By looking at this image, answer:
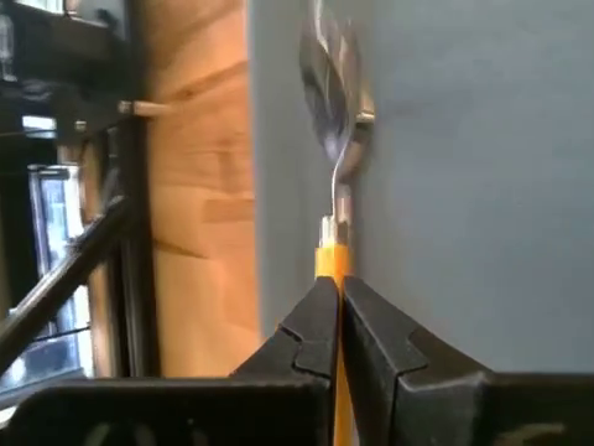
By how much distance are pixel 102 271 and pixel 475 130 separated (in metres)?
0.364

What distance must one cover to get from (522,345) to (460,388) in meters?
0.130

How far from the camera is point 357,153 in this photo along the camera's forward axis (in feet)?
0.642

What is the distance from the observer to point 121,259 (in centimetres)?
36.7

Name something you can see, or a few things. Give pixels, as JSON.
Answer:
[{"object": "spoon", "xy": [338, 86]}]

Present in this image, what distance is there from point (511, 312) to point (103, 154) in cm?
35.4

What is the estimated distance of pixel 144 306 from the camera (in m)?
0.360

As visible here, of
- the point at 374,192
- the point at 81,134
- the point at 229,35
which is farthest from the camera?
the point at 81,134

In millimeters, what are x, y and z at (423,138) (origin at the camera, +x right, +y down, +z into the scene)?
(54, -36, 171)

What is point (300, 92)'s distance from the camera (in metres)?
0.219

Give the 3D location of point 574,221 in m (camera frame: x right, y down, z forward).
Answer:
(0.095, -0.001, 0.135)

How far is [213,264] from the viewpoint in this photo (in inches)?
11.67

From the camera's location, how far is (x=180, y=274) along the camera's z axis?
13.08 inches

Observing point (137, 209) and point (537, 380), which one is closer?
point (537, 380)

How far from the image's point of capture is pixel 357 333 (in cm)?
8.1

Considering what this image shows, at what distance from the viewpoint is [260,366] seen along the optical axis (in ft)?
0.199

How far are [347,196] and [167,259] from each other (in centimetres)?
20.4

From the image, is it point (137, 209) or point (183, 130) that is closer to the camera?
point (183, 130)
